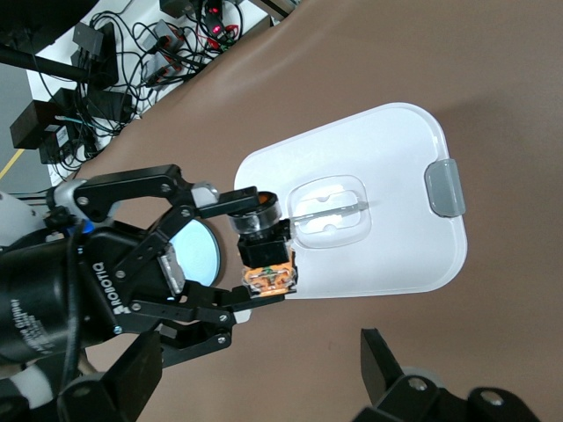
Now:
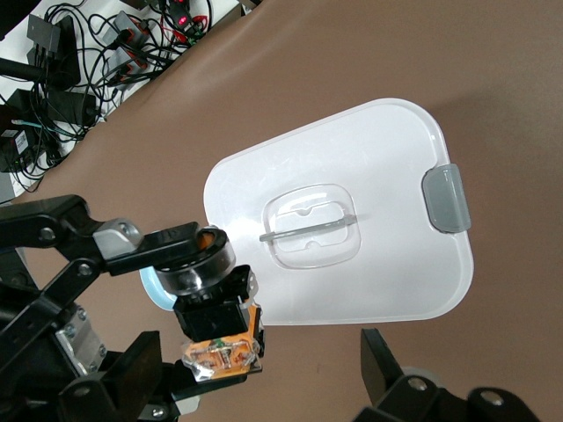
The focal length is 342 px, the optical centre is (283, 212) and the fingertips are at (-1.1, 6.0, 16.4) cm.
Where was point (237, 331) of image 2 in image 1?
[282, 261]
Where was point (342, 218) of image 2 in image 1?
[356, 204]
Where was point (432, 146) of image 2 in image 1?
[434, 143]
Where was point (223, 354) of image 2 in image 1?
[270, 279]
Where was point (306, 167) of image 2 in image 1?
[326, 160]
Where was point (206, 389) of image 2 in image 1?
[256, 304]
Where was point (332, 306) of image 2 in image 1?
[345, 280]
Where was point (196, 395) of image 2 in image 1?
[249, 308]
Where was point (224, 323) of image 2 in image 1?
[274, 255]
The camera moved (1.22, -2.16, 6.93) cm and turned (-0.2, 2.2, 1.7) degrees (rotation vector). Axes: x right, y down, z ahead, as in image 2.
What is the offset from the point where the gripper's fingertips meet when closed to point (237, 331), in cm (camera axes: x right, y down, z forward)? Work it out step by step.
Match in image 1: (282, 261)
Lens distortion: small
Corrected for the turn = (282, 261) rotated by (0.2, -2.2, -1.7) degrees = (270, 260)
Parallax in y = 260 - 331 = -71 px
Pixels from centre = 260 - 212 = 48 px
Depth = (focal length * move down - pixels from centre * move ahead) / parallax = (342 * (-2.16) - 48 * 6.93) / (-71) = (-738.72 - 332.64) / (-71) = -1071.36 / (-71) = 15.1 cm
Right of the camera = (x - centre x) * depth / focal length = (237 - 283) * 15.1 / 342 = -2.0 cm
Down from the camera = (y - centre y) * depth / focal length = (331 - 212) * 15.1 / 342 = 5.3 cm
Offset = (right, down, depth) - fingertips = (-2.0, 5.3, 15.1) - (-1.1, 6.0, 16.4) = (-0.9, -0.7, -1.3) cm
Would the fingertips close on that exact spot? yes
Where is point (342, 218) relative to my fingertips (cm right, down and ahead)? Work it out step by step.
Match in image 1: (356, 204)
Lens distortion: small
Corrected for the turn = (356, 204) rotated by (0.2, -2.2, -1.7) degrees = (342, 201)
Parallax in y = 201 - 218 = -17 px
Pixels from centre = 201 - 212 = -11 px
Depth = (focal length * move down - pixels from centre * move ahead) / parallax = (342 * (-2.16) - (-11) * 6.93) / (-17) = (-738.72 - (-76.23)) / (-17) = -662.49 / (-17) = 39.0 cm
Right of the camera = (x - centre x) * depth / focal length = (342 - 283) * 39.0 / 342 = 6.7 cm
Down from the camera = (y - centre y) * depth / focal length = (218 - 212) * 39.0 / 342 = 0.7 cm
Offset = (right, down, depth) - fingertips = (6.7, 0.7, 39.0) - (-1.1, 6.0, 16.4) = (7.8, -5.3, 22.6) cm
Would the fingertips close on that exact spot? no
